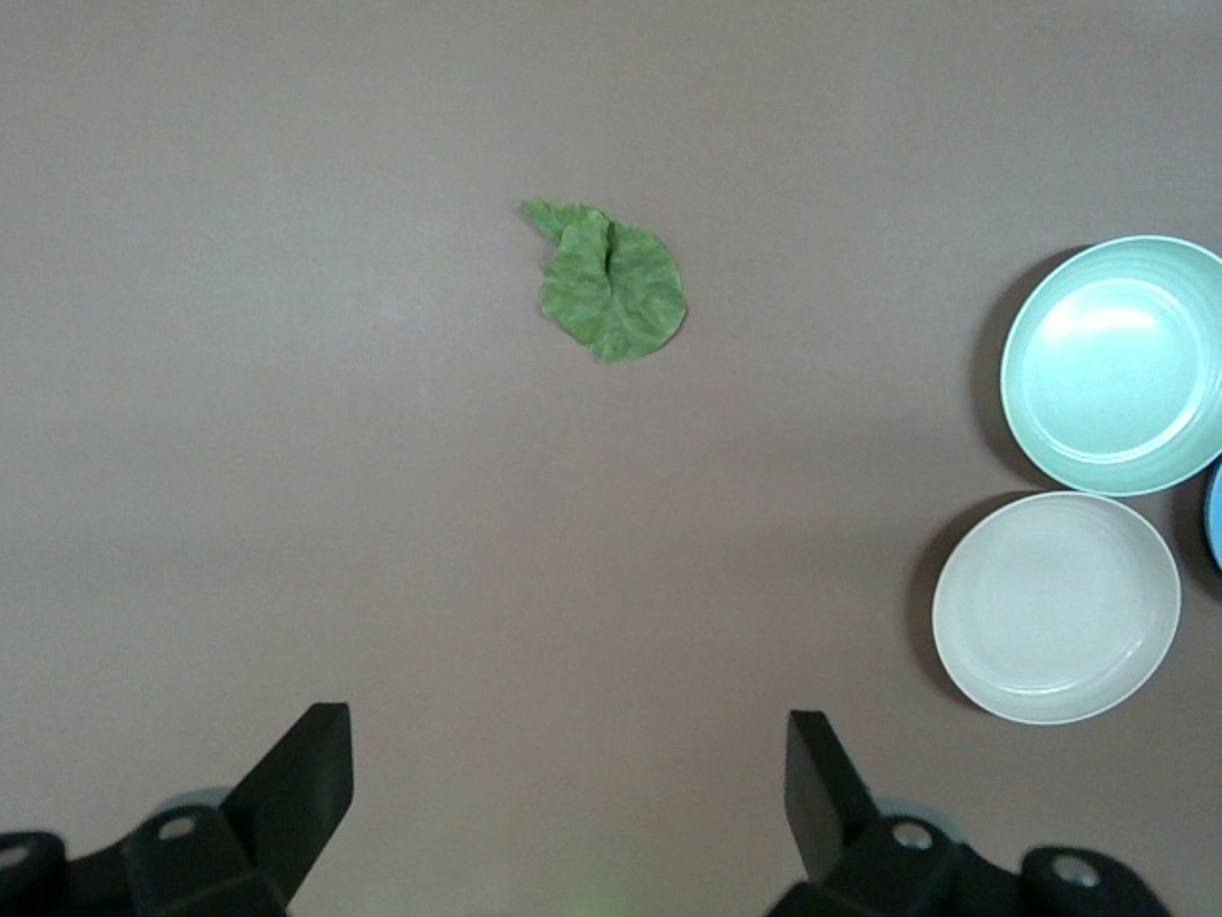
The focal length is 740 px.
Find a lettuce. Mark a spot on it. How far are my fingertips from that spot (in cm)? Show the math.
Where the fingertips would meet: pixel (570, 746), depth: about 16.4 cm
Lettuce: pixel (613, 287), depth: about 58.1 cm
Ahead = object depth - fingertip depth = 58.1 - 16.4 = 41.7 cm
Right of the fingertips: about 0.8 cm
Down from the fingertips: about -20.3 cm
Total distance = sqrt(ahead^2 + right^2 + down^2) = sqrt(41.7^2 + 0.8^2 + (-20.3)^2) = 46.4 cm
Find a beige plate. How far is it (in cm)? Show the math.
Location: (1056, 604)
Opposite edges: (967, 696), (1144, 519)
Size in pixels = sqrt((1144 - 967)^2 + (696 - 519)^2) = 250 px
True size: about 19.9 cm
Depth = focal length * true size / size in pixels = 740 * 19.9 / 250 = 58.9 cm
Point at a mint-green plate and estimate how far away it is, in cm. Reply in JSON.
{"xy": [1117, 363], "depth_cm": 57.9}
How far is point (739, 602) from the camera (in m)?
0.627
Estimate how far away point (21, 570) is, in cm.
63.9
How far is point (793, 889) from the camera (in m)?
0.089
